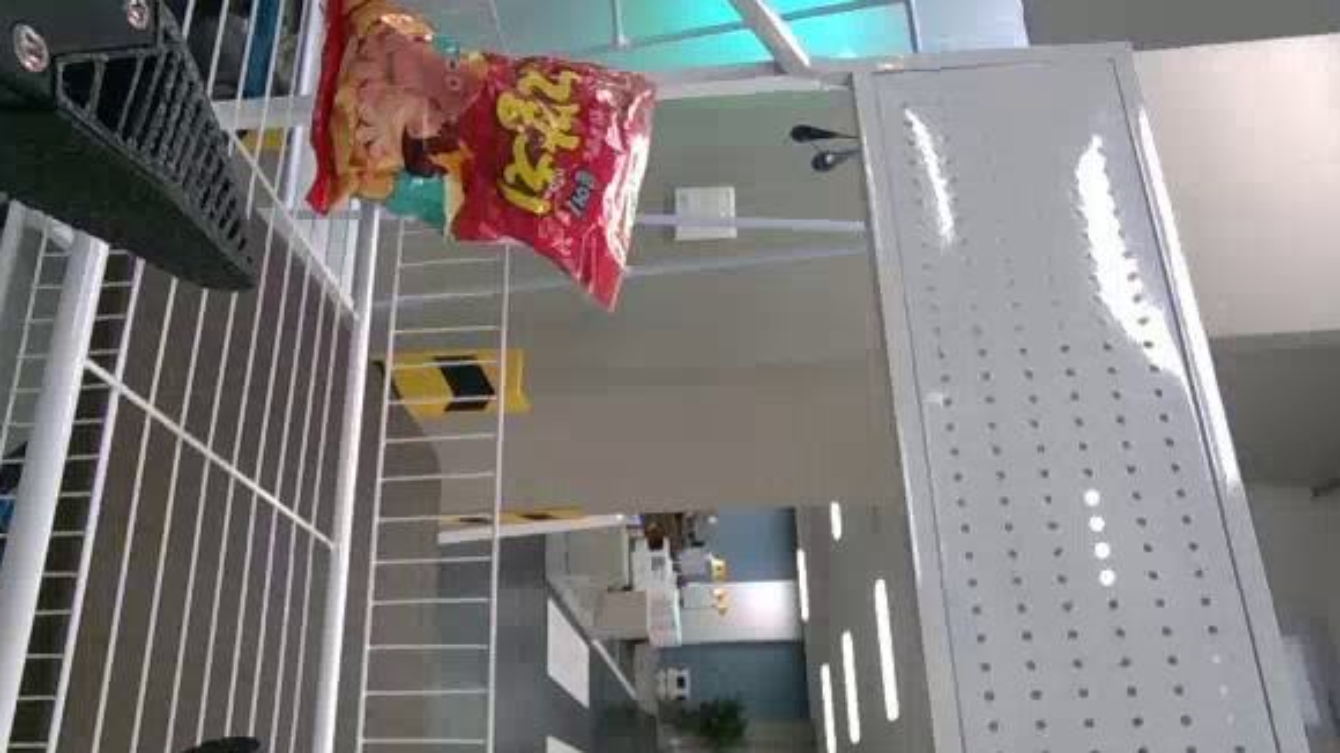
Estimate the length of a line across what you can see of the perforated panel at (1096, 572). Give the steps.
True size ≈ 19.1 cm
Endpoints: (920, 598), (1256, 549)
Size in the image = √((1256 − 920)² + (598 − 549)²) = 340 px
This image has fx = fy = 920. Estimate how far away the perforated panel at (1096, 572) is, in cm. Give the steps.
Distance = focal length × true size / size in the image = 920 × 19.1 / 340 = 51.7 cm
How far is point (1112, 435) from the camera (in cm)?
53.7
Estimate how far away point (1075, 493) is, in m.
0.527
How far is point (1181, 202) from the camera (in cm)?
170.3
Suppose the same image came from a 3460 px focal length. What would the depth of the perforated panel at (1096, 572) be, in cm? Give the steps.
Distance = focal length × true size / size in the image = 3460 × 19.1 / 340 = 194.4 cm
